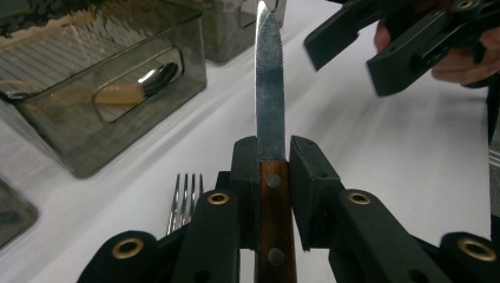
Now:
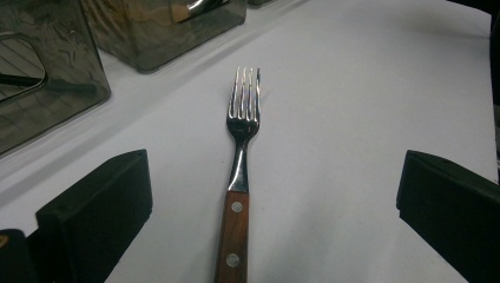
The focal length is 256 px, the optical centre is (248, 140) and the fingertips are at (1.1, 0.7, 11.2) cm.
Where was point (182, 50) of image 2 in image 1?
[125, 142]
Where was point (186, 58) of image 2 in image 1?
[133, 149]
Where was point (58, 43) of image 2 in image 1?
out of view
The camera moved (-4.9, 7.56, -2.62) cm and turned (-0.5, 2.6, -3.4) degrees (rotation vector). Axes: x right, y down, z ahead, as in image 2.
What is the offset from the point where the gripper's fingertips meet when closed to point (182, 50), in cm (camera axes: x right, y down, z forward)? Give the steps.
Match in image 1: (125, 142)
Lens distortion: small
With the camera's turn undone = (125, 142) rotated by (0.5, -2.6, 3.4) degrees = (111, 132)
Disparity in y = 132 − 50 = 82 px
Pixels from centre = 132 − 140 = -8 px
Depth = (focal length × move down − pixels from centre × move ahead) ÷ disparity = (256 × 7.56 − (-8) × (-2.62)) ÷ 82 = (1935.36 − 20.96) ÷ 82 = 1914.4 ÷ 82 = 23.3 cm
Right of the camera = (x − centre x) × depth ÷ focal length = (182 − 248) × 23.3 ÷ 256 = -6.0 cm
Down from the camera = (y − centre y) × depth ÷ focal length = (50 − 140) × 23.3 ÷ 256 = -8.2 cm
From the fingertips = (right, down, depth) − fingertips = (-6.0, -8.2, 23.3) − (1.1, 0.7, 11.2) = (-7.1, -8.9, 12.1) cm
Between the fingers? no
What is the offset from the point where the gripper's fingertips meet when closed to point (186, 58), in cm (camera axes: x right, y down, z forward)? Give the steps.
Match in image 1: (133, 149)
Lens distortion: small
With the camera's turn undone = (133, 149) rotated by (0.5, -2.6, 3.4) degrees = (118, 140)
Disparity in y = 140 − 58 = 82 px
Pixels from centre = 140 − 140 = 0 px
Depth = (focal length × move down − pixels from centre × move ahead) ÷ disparity = (256 × 7.56 − 0 × (-2.62)) ÷ 82 = (1935.36 − 0) ÷ 82 = 1935.36 ÷ 82 = 23.6 cm
Right of the camera = (x − centre x) × depth ÷ focal length = (186 − 248) × 23.6 ÷ 256 = -5.7 cm
Down from the camera = (y − centre y) × depth ÷ focal length = (58 − 140) × 23.6 ÷ 256 = -7.6 cm
From the fingertips = (right, down, depth) − fingertips = (-5.7, -7.6, 23.6) − (1.1, 0.7, 11.2) = (-6.8, -8.3, 12.4) cm
Between the fingers? no
